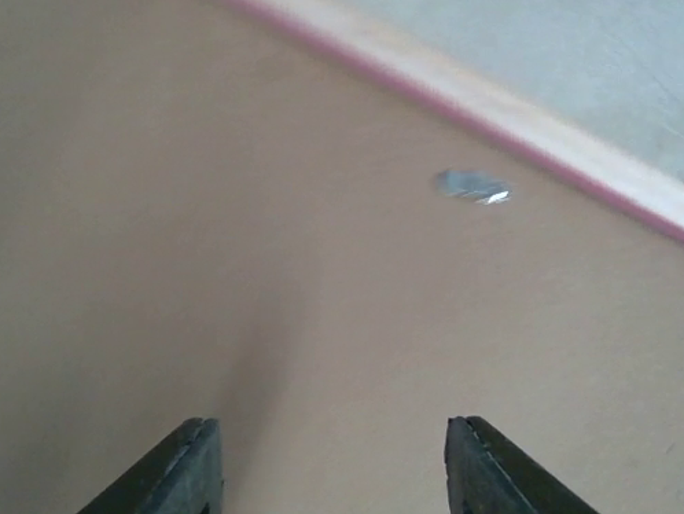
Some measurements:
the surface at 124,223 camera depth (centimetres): 16.7
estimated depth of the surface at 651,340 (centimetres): 18.8
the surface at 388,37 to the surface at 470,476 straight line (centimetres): 16.0
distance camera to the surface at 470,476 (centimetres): 8.2
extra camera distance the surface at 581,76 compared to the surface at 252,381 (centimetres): 4.1
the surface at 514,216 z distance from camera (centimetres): 18.9
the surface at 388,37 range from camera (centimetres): 19.5
